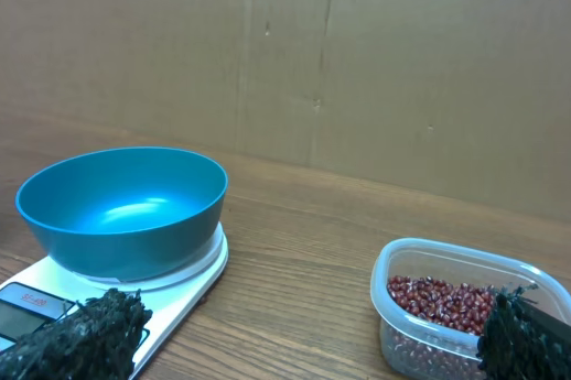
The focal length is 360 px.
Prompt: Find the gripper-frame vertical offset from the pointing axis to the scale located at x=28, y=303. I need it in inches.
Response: 5.5 in down

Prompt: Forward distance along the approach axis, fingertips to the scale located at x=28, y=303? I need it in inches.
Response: 5.8 in

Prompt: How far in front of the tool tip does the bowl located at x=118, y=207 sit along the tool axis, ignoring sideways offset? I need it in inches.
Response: 10.3 in

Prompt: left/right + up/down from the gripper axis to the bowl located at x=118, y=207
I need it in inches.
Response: 8.5 in left, then 4.5 in down

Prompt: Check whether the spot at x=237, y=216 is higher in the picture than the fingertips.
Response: yes

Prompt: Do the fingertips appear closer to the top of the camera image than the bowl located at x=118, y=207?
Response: no

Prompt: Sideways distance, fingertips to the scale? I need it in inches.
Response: 9.3 in left

